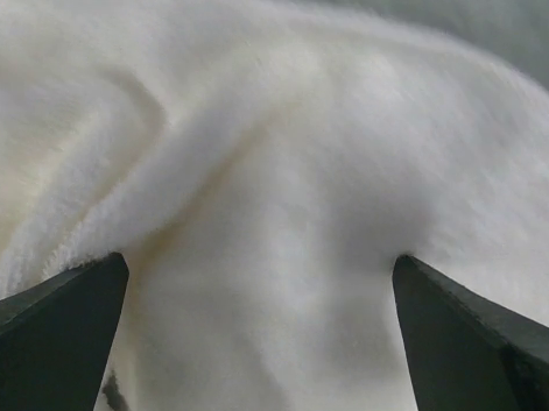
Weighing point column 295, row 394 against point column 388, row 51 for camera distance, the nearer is point column 388, row 51.
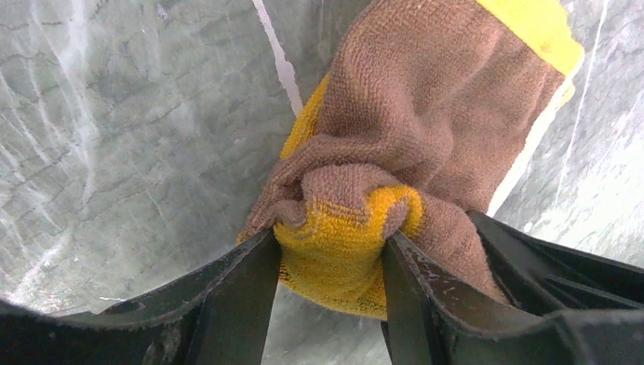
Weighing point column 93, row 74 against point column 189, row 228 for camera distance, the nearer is point column 93, row 74.
